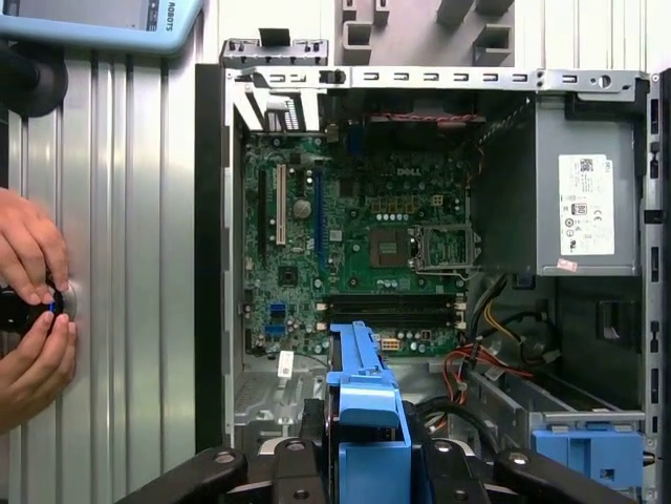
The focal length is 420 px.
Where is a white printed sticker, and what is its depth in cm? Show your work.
Pixel: (585, 175)
Edge pixels: (586, 155), (586, 254)
Size in the image = 254 - 155 = 99 px
Real size ≈ 7.7 cm
Distance = focal length × real size / size in the image = 420 × 7.7 / 99 = 32.7 cm
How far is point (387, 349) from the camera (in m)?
0.446
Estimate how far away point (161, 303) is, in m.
0.473
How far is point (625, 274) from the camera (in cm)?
31.9
